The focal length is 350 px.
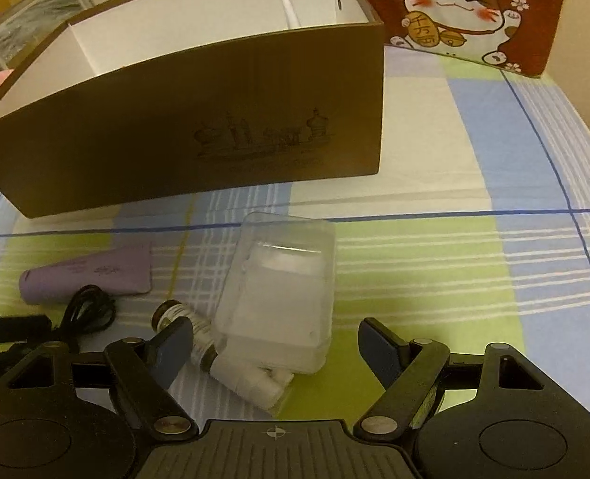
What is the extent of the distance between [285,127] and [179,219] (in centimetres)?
10.6

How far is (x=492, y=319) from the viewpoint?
0.594 ft

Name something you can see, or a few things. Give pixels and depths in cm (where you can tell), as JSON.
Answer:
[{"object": "small brown bottle", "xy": [200, 346]}, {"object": "brown box", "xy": [191, 125], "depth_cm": 20.5}, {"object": "clear plastic case", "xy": [281, 290]}]

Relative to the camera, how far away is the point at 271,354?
0.592 ft

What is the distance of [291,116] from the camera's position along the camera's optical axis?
0.202 meters

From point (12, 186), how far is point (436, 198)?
352 millimetres

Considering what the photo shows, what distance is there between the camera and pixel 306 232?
0.758 ft

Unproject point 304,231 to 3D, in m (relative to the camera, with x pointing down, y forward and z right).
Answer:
(-0.005, 0.232, 0.006)

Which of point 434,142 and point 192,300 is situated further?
point 434,142

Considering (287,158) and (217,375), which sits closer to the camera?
(217,375)

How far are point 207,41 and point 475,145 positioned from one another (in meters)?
0.327

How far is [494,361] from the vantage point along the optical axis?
0.076 meters

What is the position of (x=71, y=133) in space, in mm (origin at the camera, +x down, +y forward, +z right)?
(-73, 198, -152)

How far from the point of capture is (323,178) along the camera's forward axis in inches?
9.98

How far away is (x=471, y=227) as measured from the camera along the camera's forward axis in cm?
21.6

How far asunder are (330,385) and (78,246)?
225 mm

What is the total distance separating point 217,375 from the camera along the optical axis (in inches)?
6.71
